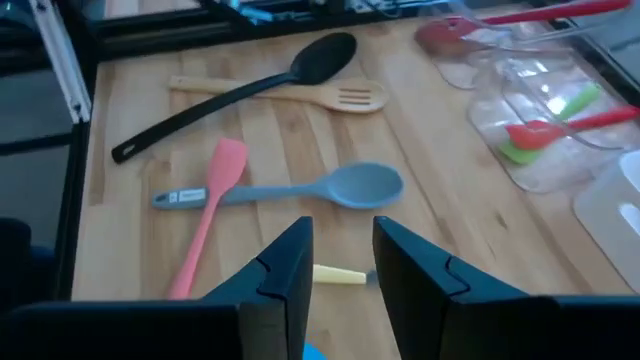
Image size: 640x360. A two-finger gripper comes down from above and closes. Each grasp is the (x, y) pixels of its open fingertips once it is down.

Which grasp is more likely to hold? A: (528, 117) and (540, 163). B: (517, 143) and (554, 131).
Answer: A

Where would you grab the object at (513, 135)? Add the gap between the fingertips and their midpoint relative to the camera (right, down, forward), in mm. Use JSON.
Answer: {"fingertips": [[525, 119], [547, 157]], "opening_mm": 61, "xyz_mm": [280, -51, 416]}

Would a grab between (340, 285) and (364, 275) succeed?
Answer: No

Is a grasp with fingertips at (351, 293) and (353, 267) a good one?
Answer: Yes

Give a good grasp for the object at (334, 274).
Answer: [[340, 297], [342, 259]]

